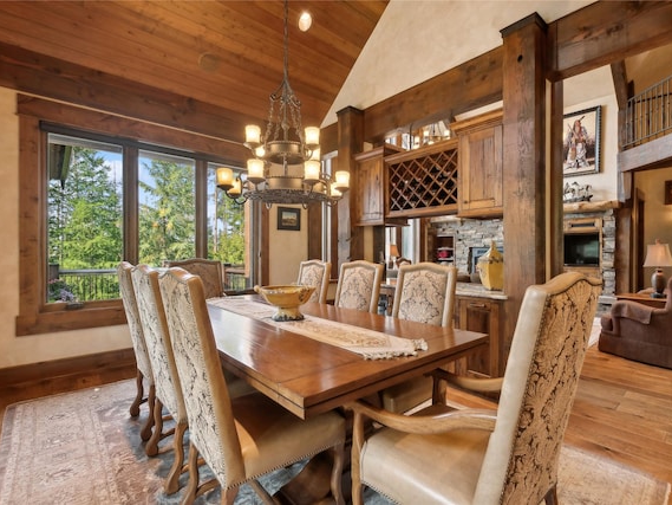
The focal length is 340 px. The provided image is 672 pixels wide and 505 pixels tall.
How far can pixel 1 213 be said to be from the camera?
3.00 metres

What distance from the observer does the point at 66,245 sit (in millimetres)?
3454

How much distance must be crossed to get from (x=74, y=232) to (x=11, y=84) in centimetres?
138

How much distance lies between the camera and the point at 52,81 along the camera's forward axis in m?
3.22

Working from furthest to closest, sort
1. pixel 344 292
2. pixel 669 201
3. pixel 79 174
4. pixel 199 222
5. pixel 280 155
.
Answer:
pixel 669 201, pixel 199 222, pixel 79 174, pixel 344 292, pixel 280 155

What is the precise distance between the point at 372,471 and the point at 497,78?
126 inches

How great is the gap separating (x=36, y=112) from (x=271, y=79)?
237 centimetres

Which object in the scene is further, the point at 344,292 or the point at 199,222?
the point at 199,222

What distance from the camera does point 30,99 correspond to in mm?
3119

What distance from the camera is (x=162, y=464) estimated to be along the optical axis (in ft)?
6.28

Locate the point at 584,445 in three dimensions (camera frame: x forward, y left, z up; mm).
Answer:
(2093, -1528, -1186)

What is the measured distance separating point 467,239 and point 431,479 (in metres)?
7.98

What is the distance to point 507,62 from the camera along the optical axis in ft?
9.16

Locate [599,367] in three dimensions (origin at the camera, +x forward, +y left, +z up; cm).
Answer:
(353, -274, -119)

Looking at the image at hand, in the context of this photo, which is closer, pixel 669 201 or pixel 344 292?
pixel 344 292

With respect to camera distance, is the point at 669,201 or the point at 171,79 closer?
the point at 171,79

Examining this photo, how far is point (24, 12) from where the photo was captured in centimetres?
288

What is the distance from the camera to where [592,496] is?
164 centimetres

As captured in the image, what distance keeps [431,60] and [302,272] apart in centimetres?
257

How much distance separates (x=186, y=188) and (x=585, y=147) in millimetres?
7445

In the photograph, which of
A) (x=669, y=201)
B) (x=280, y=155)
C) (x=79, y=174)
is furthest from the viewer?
(x=669, y=201)

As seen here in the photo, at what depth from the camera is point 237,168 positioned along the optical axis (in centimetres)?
458

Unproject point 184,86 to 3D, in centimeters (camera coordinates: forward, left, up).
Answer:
(388, 171, 187)
